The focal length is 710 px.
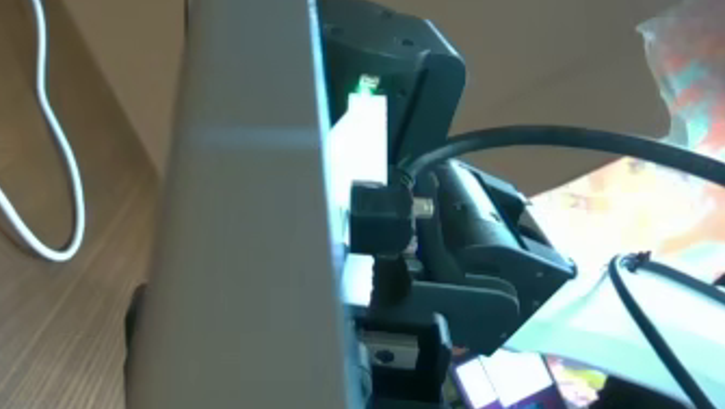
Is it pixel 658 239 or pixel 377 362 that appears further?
pixel 658 239

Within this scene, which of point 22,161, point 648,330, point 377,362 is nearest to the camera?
point 377,362

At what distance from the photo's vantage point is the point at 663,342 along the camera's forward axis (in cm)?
37.6

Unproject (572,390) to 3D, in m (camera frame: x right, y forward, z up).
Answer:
(0.714, 2.646, -0.647)

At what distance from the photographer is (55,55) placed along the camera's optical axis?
76.9 cm

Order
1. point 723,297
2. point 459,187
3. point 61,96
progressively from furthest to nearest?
point 61,96 > point 723,297 > point 459,187

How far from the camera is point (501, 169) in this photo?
3.263ft

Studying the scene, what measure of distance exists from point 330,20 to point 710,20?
99.13 inches

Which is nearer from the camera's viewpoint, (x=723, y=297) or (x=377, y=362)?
(x=377, y=362)

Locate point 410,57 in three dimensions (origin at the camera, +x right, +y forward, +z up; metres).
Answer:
(0.016, 0.250, 0.052)

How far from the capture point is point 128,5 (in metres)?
0.874

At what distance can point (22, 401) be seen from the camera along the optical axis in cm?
46.1

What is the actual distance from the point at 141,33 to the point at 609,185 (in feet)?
6.474

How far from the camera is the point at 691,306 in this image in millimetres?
384

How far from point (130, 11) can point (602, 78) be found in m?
0.624

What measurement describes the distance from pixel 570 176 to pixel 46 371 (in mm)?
742

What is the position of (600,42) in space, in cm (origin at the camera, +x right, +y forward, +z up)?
(29.9, 95.3, 21.0)

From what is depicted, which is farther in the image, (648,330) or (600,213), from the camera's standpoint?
(600,213)

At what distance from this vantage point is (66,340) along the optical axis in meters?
0.546

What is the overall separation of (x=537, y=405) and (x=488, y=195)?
2.456 meters

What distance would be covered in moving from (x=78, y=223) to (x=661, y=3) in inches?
29.87

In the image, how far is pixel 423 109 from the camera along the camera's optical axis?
268mm

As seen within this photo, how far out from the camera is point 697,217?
256.8 centimetres
